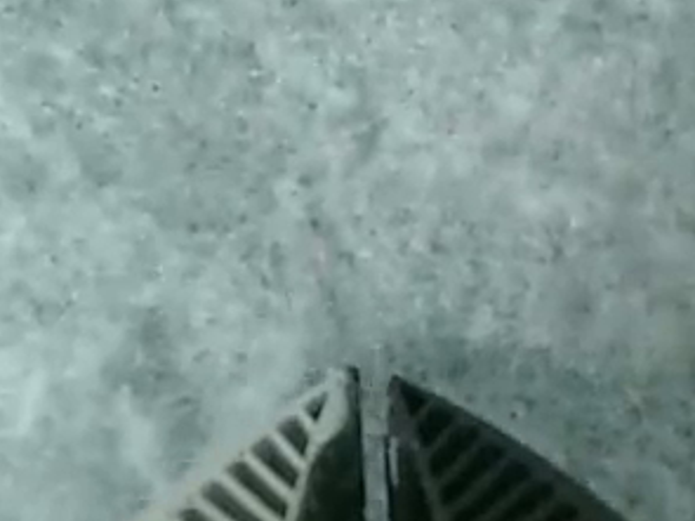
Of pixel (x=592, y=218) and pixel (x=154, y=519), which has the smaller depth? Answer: Pixel (x=154, y=519)
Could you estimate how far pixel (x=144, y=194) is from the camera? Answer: 130mm
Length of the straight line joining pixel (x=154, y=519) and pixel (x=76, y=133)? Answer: 50mm
